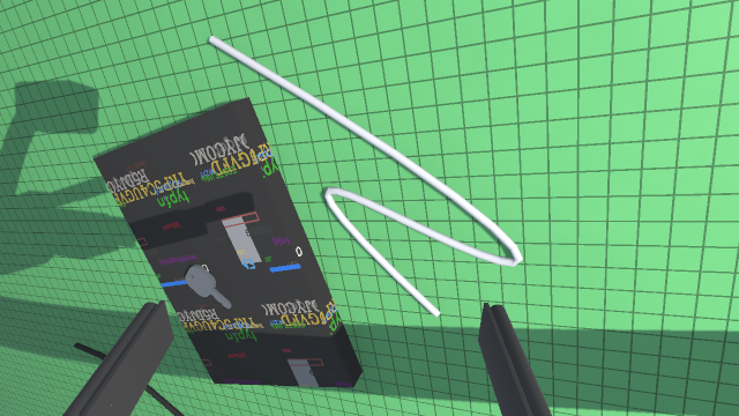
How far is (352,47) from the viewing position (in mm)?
231

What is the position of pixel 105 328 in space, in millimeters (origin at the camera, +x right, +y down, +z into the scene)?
(-286, 131, 455)

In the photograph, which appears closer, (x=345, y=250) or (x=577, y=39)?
(x=577, y=39)

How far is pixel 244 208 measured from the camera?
0.934 feet

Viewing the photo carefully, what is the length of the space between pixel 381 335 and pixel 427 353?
3.5 centimetres

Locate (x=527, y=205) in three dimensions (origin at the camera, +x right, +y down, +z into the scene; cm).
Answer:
(8.6, -0.2, 22.8)

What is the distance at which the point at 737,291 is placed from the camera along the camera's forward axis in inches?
8.10

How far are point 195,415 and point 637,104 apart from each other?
488mm

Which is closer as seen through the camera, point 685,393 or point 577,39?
point 577,39

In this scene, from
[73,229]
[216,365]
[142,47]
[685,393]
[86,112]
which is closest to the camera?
[685,393]

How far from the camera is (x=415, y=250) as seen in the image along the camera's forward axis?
26.7 centimetres

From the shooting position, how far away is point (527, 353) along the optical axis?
0.27 meters

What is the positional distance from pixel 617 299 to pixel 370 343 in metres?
0.17

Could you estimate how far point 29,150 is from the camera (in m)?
0.38

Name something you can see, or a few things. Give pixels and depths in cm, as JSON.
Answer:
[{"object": "book", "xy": [243, 240], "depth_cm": 29.7}, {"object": "key", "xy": [204, 284], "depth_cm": 32.7}]

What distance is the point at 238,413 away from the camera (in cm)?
42.0

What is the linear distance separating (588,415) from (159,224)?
1.077 feet

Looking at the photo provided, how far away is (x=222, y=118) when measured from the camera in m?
0.26
